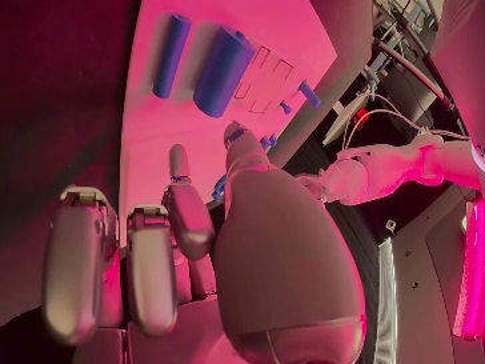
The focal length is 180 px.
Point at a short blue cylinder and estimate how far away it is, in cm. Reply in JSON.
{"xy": [177, 28], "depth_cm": 9.2}
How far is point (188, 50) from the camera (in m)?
0.122
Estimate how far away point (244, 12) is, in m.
0.122
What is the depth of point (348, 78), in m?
0.457
